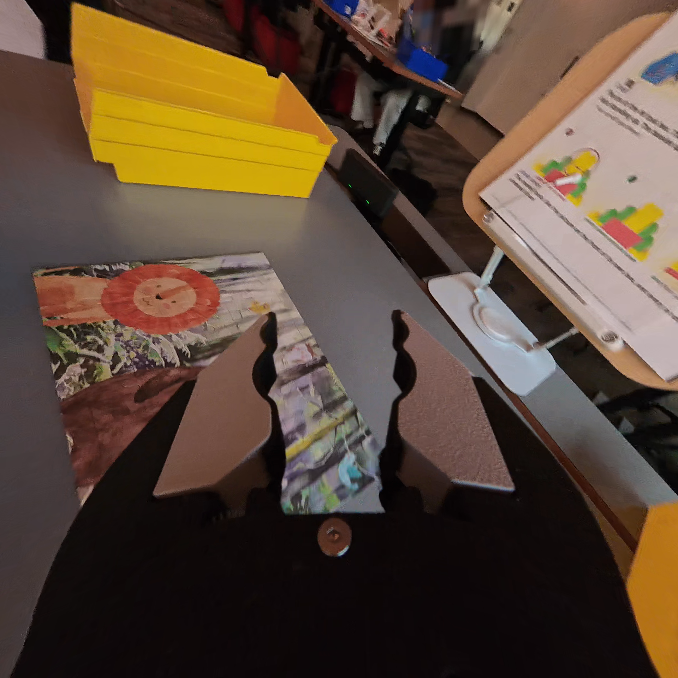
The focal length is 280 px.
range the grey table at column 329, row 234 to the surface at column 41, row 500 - 0.423 metres
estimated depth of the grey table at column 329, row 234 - 0.456 metres
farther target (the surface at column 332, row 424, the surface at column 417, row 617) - The surface at column 332, row 424
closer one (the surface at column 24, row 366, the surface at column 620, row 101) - The surface at column 24, row 366
